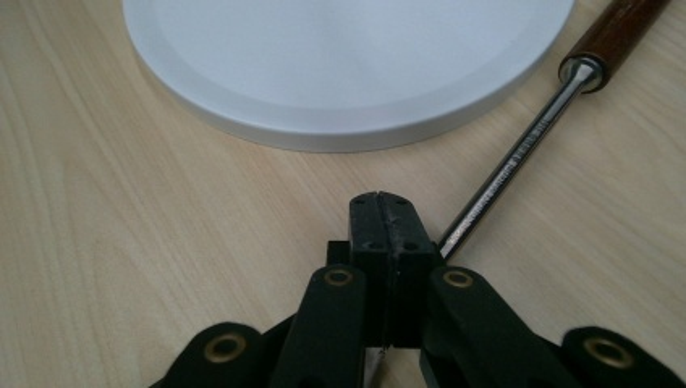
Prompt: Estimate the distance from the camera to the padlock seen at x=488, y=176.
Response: This image doesn't seem to have a padlock in it.

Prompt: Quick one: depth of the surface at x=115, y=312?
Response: Estimated at 0.118 m.

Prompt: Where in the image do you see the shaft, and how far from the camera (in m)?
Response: x=502, y=173, 0.120 m

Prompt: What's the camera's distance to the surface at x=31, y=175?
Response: That's 0.142 m.

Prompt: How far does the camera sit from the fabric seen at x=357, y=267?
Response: The camera can't see the fabric from here.

